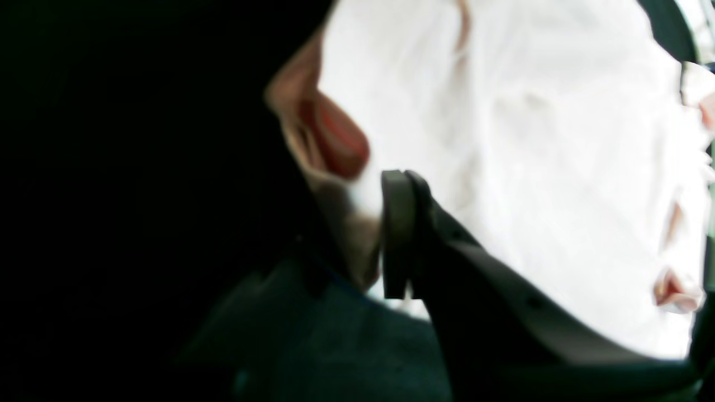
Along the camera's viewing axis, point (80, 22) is 7.4 cm out.
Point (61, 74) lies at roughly 7.3 cm from the camera.
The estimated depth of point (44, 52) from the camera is 7.1 cm.
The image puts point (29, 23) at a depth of 7.0 cm.
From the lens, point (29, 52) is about 7.0 cm away.
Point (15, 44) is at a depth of 6.8 cm.
